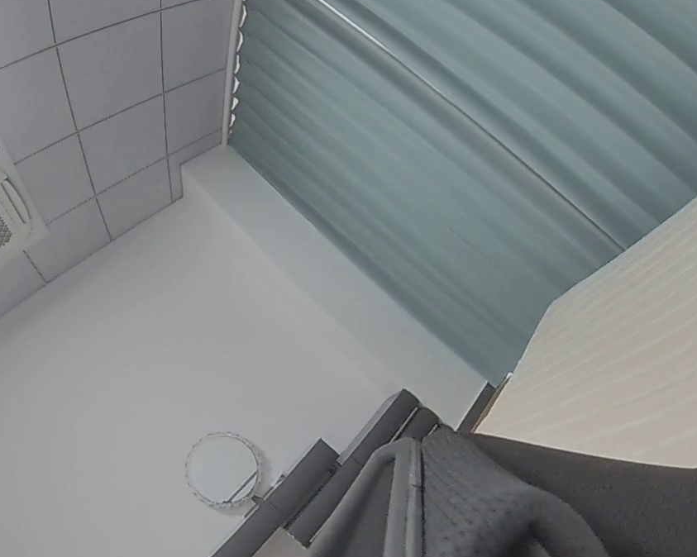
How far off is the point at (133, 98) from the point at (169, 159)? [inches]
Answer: About 29.3 in apart.
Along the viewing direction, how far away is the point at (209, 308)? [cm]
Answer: The point at (209, 308) sits about 321.0 cm away.
